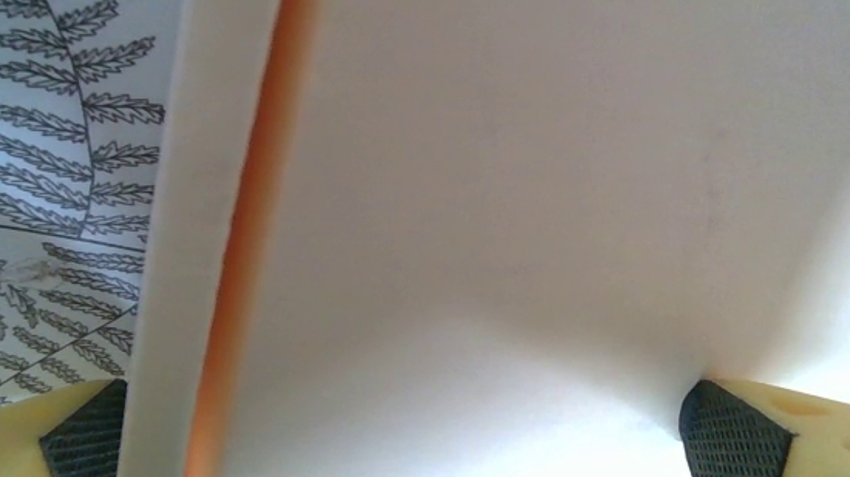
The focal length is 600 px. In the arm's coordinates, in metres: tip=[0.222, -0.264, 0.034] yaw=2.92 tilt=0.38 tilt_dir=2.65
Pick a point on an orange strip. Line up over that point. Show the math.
Orange strip: pixel (292, 39)
Where the gripper would land: (409, 403)
Gap right in the picture ≈ -0.008 m
Gap up in the picture ≈ 0.056 m
Picture right, in the arm's axes = (cos(yaw), sin(yaw)) = (cos(2.92), sin(2.92)) = (-0.976, 0.220)
Picture up, in the arm's axes = (-sin(yaw), cos(yaw)) = (-0.220, -0.976)
Move = gap right × picture right + gap up × picture up = -0.008 × (-0.976, 0.220) + 0.056 × (-0.220, -0.976) = (-0.005, -0.056) m
Goal = tip + move = (0.222, -0.264) + (-0.005, -0.056) = (0.217, -0.320) m
Length of the move = √((-0.005)² + (-0.056)²) = 0.056 m
Already lined up (within 0.02 m)? 0.056 ≥ 0.02, so no
